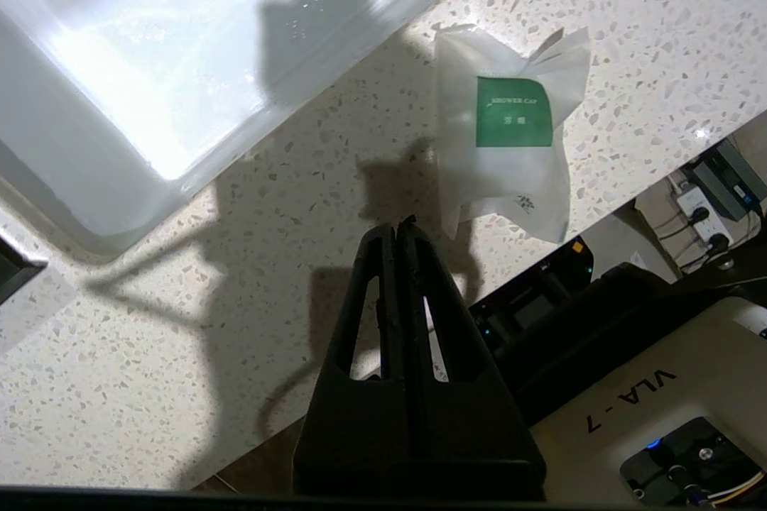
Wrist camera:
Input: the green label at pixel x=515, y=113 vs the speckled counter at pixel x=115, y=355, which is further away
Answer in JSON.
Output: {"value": "speckled counter"}
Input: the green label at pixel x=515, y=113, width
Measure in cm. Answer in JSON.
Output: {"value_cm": 2.8}
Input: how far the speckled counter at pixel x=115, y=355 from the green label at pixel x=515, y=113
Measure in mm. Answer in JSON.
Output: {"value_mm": 222}
